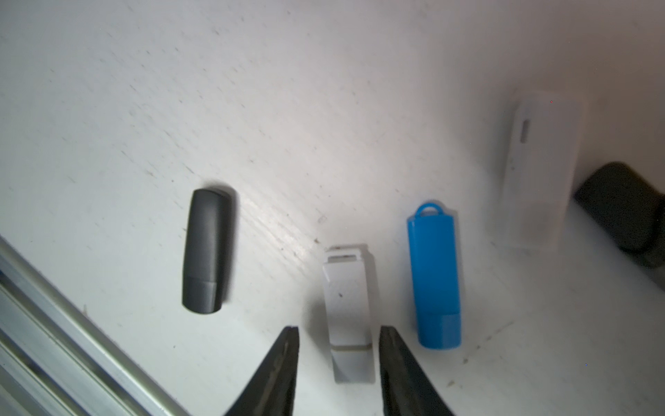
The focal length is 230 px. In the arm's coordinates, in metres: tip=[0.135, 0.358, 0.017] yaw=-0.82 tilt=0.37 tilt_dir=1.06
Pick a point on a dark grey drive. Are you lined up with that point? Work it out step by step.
Dark grey drive: pixel (209, 250)
Where the gripper would land: (334, 333)
Error right in the image ≈ -0.053 m
Error up in the image ≈ 0.033 m
Image right, in the arm's axes = (cos(yaw), sin(yaw)) = (cos(-0.82), sin(-0.82)) = (0.682, -0.731)
Image up, in the arm's axes = (-sin(yaw), cos(yaw)) = (0.731, 0.682)
Move = error right * image right + error up * image up = -0.053 * (0.682, -0.731) + 0.033 * (0.731, 0.682) = (-0.012, 0.061) m
New position = tip + move = (0.135, 0.358) + (-0.012, 0.061) = (0.123, 0.419) m
Distance to move = sqrt((-0.012)^2 + 0.061^2) = 0.062 m
Lined up (within 0.02 m)? 0.062 >= 0.02, so no
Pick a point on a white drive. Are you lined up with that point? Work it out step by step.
White drive: pixel (351, 313)
Where the gripper would land: (334, 333)
Error right in the image ≈ 0.007 m
Error up in the image ≈ 0.009 m
Image right, in the arm's axes = (cos(yaw), sin(yaw)) = (cos(-0.82), sin(-0.82)) = (0.682, -0.731)
Image up, in the arm's axes = (-sin(yaw), cos(yaw)) = (0.731, 0.682)
Move = error right * image right + error up * image up = 0.007 * (0.682, -0.731) + 0.009 * (0.731, 0.682) = (0.011, 0.001) m
New position = tip + move = (0.135, 0.358) + (0.011, 0.001) = (0.146, 0.359) m
Distance to move = sqrt(0.011^2 + 0.001^2) = 0.011 m
Lined up (within 0.02 m)? 0.011 < 0.02, so yes
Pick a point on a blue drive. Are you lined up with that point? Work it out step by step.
Blue drive: pixel (435, 277)
Where the gripper would land: (334, 333)
Error right in the image ≈ 0.039 m
Error up in the image ≈ 0.026 m
Image right, in the arm's axes = (cos(yaw), sin(yaw)) = (cos(-0.82), sin(-0.82)) = (0.682, -0.731)
Image up, in the arm's axes = (-sin(yaw), cos(yaw)) = (0.731, 0.682)
Move = error right * image right + error up * image up = 0.039 * (0.682, -0.731) + 0.026 * (0.731, 0.682) = (0.046, -0.011) m
New position = tip + move = (0.135, 0.358) + (0.046, -0.011) = (0.181, 0.347) m
Distance to move = sqrt(0.046^2 + (-0.011)^2) = 0.047 m
Lined up (within 0.02 m)? 0.047 >= 0.02, so no
